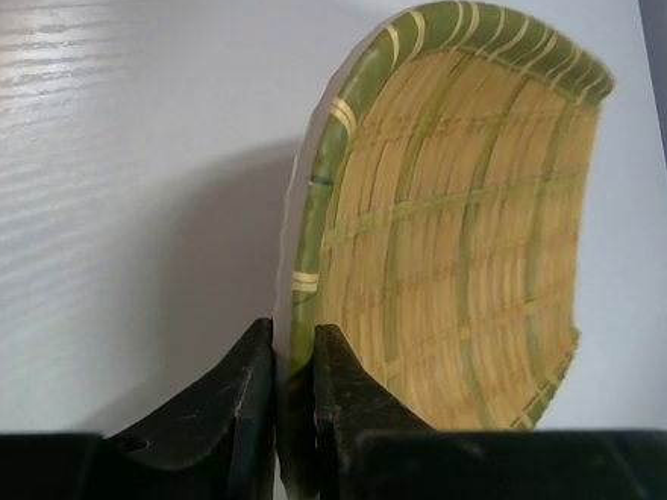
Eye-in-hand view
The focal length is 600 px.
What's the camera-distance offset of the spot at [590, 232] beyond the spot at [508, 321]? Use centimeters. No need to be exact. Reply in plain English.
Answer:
Close to 12cm.
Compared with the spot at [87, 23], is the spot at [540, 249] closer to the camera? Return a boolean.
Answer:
false
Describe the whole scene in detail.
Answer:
A black gripper at the bottom of the view is closed around the green rim of a woven, bamboo-like basket or scoop. The woven part is tan with green strips crossing it, and lighter bands wrap the rim. Behind it is a pale surface with a soft shadow and some light reflecting at the upper left.
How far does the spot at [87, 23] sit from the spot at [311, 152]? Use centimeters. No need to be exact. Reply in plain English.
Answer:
The distance is about 8cm.
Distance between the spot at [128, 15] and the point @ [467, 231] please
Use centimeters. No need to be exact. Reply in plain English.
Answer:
Estimated: 13cm.
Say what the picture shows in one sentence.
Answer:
A black gripper holds a tan and green woven basket-like item by its rim against a pale surface.
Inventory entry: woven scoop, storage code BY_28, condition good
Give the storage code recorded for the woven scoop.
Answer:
BY_28
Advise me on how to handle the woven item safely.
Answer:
Hold it gently by its sturdy rim and avoid squeezing hard, so the thin woven strips don't bend or crack.
